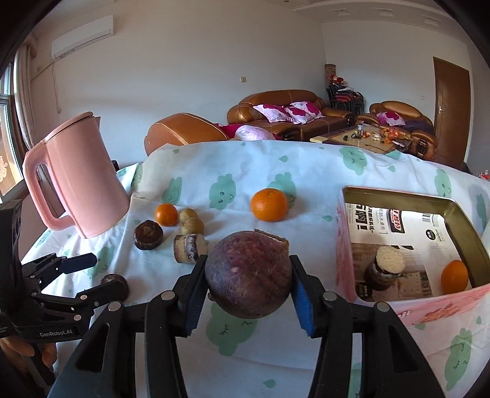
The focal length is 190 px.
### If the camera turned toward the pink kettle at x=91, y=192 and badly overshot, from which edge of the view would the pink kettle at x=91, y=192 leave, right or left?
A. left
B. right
B. right

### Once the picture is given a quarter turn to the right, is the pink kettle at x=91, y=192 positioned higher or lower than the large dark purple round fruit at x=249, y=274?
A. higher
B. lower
A. higher

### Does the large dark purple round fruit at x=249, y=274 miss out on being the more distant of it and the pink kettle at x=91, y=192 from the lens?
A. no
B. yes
B. yes

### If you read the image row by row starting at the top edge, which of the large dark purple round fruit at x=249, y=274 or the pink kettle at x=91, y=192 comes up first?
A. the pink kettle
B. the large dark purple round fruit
A. the pink kettle

